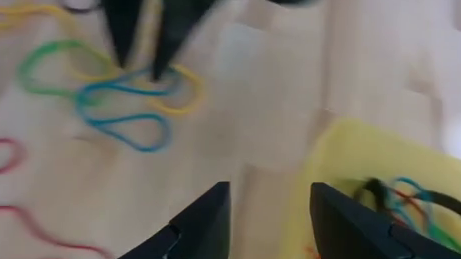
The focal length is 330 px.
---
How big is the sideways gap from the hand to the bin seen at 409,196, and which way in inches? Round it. right by 4
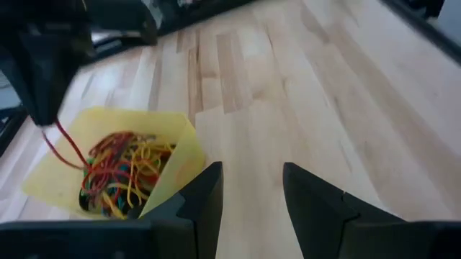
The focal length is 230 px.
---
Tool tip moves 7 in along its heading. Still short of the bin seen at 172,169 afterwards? No.
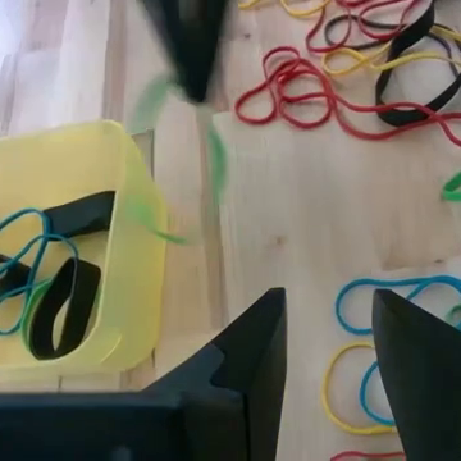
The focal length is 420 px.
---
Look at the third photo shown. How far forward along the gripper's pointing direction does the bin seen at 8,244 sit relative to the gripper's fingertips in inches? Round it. 6
